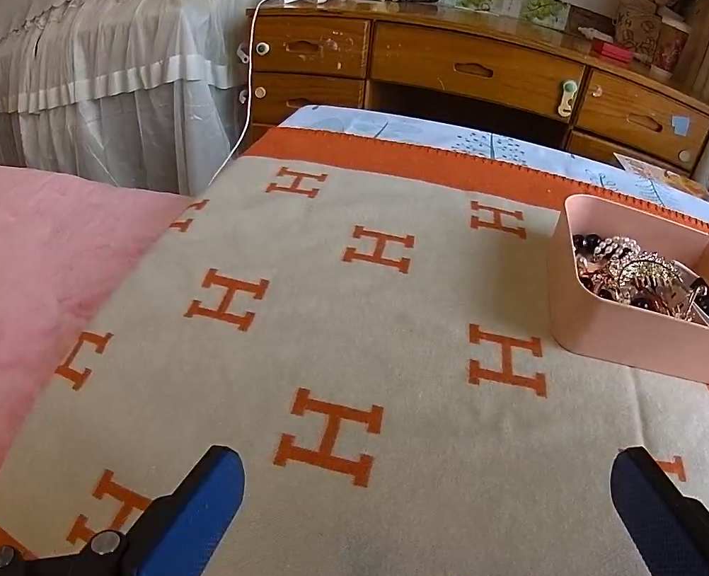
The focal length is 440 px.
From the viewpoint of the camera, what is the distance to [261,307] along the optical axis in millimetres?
262

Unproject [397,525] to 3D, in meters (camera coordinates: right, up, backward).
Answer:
(0.016, -0.102, -0.167)

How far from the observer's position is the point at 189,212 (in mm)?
337

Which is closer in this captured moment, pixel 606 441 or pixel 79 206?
pixel 606 441

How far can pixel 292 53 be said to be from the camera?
97.5 cm

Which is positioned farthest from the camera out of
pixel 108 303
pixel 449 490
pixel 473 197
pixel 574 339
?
pixel 473 197

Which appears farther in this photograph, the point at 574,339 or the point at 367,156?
the point at 367,156

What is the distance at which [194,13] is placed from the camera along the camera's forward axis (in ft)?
3.040

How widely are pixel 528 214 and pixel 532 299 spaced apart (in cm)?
11.0

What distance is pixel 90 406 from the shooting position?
207 mm

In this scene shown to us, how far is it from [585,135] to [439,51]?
388 millimetres

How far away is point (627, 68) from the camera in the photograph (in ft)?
2.475

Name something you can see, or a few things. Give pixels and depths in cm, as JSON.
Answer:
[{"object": "pink open box", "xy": [652, 347], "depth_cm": 21.5}]

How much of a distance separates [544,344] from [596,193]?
0.238m

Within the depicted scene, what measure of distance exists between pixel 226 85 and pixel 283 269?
41.32 inches

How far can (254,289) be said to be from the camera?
273 millimetres

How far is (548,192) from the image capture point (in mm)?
379

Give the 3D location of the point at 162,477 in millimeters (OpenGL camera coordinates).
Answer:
(-95, -87, -180)
